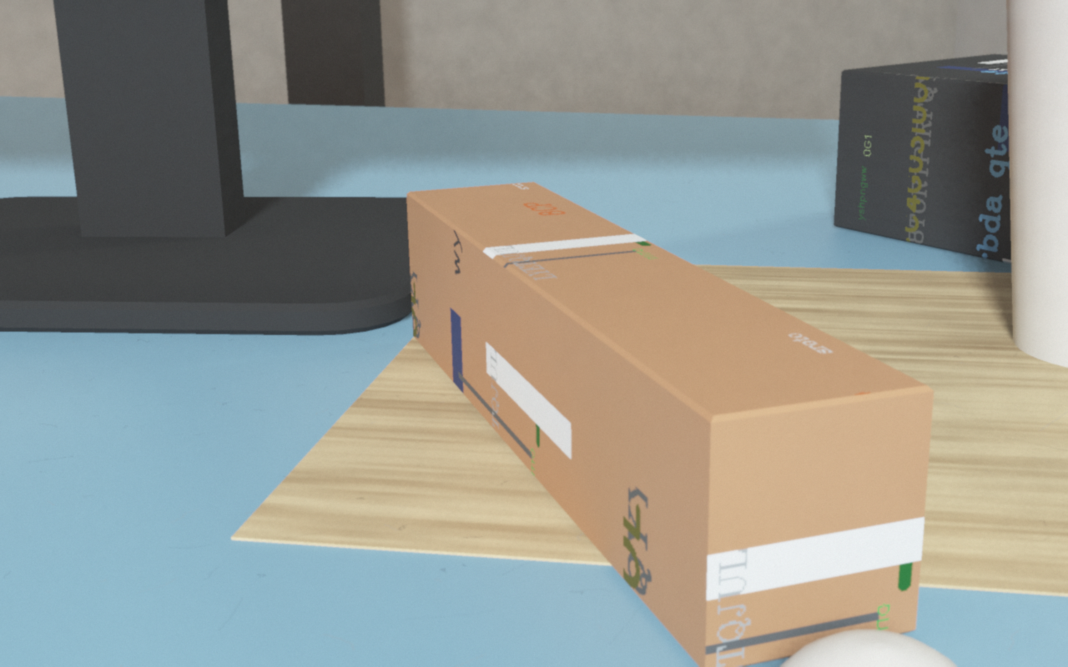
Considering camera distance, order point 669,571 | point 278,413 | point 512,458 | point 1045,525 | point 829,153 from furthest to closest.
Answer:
1. point 829,153
2. point 278,413
3. point 512,458
4. point 1045,525
5. point 669,571

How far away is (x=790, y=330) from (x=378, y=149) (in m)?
0.529

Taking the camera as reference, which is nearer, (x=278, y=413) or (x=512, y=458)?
(x=512, y=458)

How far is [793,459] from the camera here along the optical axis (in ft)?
0.661

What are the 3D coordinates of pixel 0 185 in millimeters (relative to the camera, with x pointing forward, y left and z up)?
(648, 266, 74)

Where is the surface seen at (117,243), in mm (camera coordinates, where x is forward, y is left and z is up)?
(474, 152, 33)

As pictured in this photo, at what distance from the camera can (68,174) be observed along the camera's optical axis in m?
0.675

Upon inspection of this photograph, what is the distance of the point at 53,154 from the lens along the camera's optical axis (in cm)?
74.1

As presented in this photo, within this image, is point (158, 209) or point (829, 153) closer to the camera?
point (158, 209)

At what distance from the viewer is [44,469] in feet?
0.972

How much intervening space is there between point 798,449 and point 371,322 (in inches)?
8.42

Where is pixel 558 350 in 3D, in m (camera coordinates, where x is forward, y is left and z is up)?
(0.259, -0.005, -0.003)

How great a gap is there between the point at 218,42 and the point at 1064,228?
0.294 metres

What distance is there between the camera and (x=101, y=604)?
23.5 centimetres

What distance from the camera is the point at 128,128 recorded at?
47.1 cm

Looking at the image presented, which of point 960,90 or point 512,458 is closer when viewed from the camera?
point 512,458

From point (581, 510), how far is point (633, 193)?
1.176ft

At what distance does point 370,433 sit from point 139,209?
0.209 metres

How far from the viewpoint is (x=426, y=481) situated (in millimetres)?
285

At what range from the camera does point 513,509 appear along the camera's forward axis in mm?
270

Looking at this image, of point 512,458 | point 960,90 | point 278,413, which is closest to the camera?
point 512,458

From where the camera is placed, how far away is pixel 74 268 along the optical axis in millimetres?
438

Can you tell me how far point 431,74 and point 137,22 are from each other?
2.897 meters
